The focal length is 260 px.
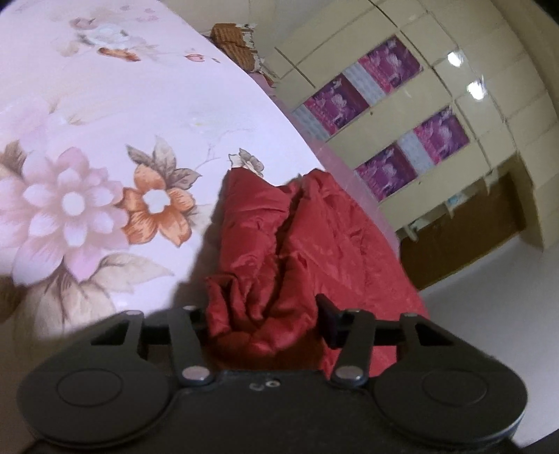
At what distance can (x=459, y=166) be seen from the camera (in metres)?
1.878

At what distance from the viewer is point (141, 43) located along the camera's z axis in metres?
0.233

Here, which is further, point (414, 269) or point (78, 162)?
point (414, 269)

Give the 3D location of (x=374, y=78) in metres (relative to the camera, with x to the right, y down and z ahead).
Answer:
(0.843, -1.347, 1.812)

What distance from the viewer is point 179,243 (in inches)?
5.92

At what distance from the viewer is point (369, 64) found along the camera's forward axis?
175.8 cm

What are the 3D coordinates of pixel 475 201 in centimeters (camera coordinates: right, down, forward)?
(228.2, -40.4, 231.3)

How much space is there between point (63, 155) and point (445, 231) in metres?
3.299

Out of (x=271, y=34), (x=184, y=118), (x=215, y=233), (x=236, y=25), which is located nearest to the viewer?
(x=215, y=233)

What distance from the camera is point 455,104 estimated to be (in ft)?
5.356

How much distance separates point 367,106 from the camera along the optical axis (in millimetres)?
1957

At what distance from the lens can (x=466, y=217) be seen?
2.445m

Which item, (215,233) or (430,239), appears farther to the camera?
(430,239)

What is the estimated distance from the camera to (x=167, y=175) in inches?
6.69

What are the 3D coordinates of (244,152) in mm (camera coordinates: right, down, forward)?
(-32, -88, 261)

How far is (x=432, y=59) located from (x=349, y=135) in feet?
3.544

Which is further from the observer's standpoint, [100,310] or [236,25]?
[236,25]

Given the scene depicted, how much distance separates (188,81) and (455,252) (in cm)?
340.5

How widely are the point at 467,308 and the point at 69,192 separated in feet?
11.063

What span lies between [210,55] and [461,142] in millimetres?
2327

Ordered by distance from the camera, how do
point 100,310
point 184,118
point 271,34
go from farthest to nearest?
point 271,34
point 184,118
point 100,310

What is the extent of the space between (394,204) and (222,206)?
2417 mm

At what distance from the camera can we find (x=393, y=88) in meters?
1.794
